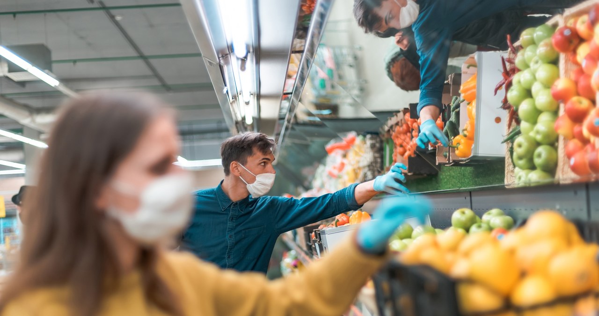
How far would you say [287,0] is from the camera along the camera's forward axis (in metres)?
2.05

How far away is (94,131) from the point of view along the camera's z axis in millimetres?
1017

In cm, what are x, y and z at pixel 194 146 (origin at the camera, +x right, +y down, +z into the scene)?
(-354, -39, 1722)

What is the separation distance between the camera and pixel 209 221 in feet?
9.36

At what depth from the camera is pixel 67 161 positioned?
102 cm

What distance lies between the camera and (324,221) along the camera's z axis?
4875 millimetres

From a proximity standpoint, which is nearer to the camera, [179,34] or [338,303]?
[338,303]

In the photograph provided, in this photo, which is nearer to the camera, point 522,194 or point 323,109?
point 522,194

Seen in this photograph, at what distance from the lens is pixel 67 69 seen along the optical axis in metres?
8.40

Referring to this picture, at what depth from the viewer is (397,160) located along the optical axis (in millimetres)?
3627

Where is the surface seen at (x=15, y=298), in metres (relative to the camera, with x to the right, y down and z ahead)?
(-0.57, 0.28, 1.02)

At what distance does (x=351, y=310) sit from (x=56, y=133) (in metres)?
1.71

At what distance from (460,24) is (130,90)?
4.30ft

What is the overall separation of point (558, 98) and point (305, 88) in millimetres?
2168

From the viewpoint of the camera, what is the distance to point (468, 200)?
104 inches

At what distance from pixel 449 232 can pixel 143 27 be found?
19.7 feet

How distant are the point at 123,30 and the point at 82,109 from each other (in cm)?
606

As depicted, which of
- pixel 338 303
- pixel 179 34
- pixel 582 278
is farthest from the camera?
pixel 179 34

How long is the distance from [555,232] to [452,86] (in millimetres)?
1191

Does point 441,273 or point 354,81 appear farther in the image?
point 354,81

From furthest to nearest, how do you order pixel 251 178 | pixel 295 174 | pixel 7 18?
pixel 295 174 → pixel 7 18 → pixel 251 178

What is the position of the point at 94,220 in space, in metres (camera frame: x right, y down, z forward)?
(-0.42, 0.13, 1.04)

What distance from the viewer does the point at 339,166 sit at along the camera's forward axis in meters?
5.27
